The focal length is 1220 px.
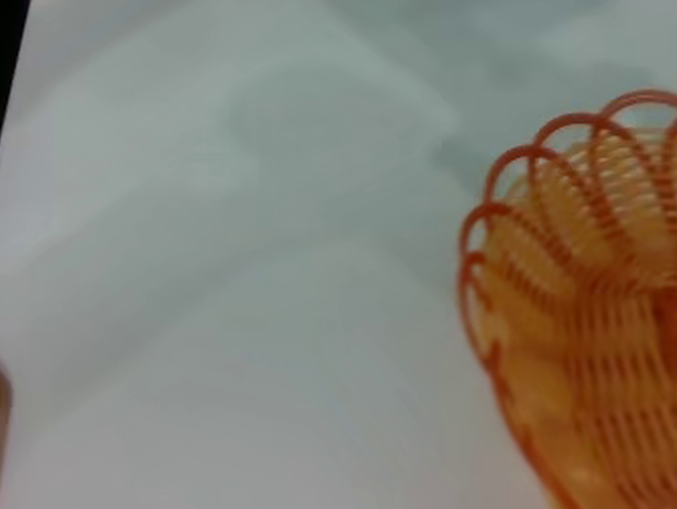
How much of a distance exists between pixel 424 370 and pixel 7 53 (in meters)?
1.36

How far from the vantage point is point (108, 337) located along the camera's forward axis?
0.45 meters

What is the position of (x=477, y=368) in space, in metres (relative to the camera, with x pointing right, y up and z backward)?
(0.046, -0.038, -0.409)

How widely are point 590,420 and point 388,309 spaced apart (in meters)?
0.10

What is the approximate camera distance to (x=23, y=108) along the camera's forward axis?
1.877 feet

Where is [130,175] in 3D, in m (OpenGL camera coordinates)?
(-0.086, 0.033, -0.520)

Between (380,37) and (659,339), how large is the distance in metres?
0.24

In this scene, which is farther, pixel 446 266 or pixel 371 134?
pixel 371 134

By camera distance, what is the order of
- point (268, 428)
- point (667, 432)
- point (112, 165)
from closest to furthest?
point (667, 432), point (268, 428), point (112, 165)

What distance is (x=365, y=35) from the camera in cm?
56.9

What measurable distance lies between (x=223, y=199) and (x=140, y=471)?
5.22 inches

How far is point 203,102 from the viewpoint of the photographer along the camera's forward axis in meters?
0.55

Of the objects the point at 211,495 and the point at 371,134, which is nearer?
the point at 211,495

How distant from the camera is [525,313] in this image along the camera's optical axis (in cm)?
38.4

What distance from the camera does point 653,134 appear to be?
408 millimetres

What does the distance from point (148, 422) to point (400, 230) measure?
11.7 centimetres

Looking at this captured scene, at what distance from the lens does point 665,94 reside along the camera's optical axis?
1.553ft

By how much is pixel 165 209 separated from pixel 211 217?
0.83 inches

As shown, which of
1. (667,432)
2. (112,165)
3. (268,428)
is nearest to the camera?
(667,432)

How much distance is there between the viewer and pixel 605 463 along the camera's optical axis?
0.35 metres

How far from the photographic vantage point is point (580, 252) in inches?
15.89

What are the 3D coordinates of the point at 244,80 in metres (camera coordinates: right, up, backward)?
(-0.043, 0.079, -0.559)
